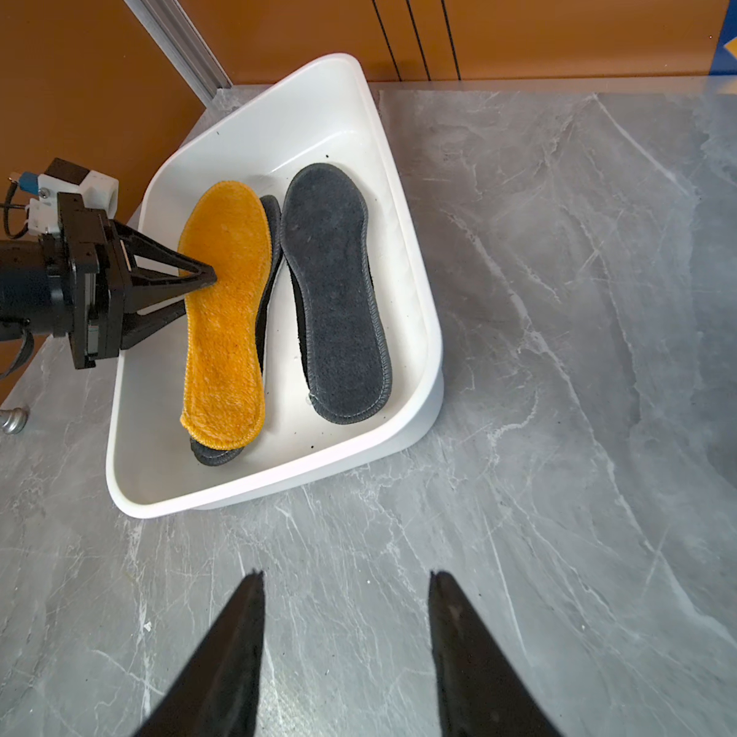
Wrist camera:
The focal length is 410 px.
For alignment with the dark grey insole at pixel (215, 453), what lateral step should the arm take? Round it. Reply in plain English. The lateral move that lines the hand up with the dark grey insole at pixel (215, 453) is 10cm to the left.
For alignment with the fleecy orange insole at pixel (225, 307), what lateral step should the arm take? Round it. Reply in plain English. The lateral move that lines the hand up with the fleecy orange insole at pixel (225, 307) is 10cm to the left.
For alignment with the storage box at pixel (280, 473), what lateral step should the arm take? Round it. Reply in plain English. The lateral move that lines the hand up with the storage box at pixel (280, 473) is 4cm to the left.
What's the camera's distance to the fleecy orange insole at pixel (225, 307)? Round it. Reply in plain English. The fleecy orange insole at pixel (225, 307) sits 34cm from the camera.
How much more must the gripper move forward for its fingers to be level with the dark grey insole at pixel (215, 453)? Round it. Reply in plain English. The along-axis distance from the fingertips to the dark grey insole at pixel (215, 453) works out to 19cm.
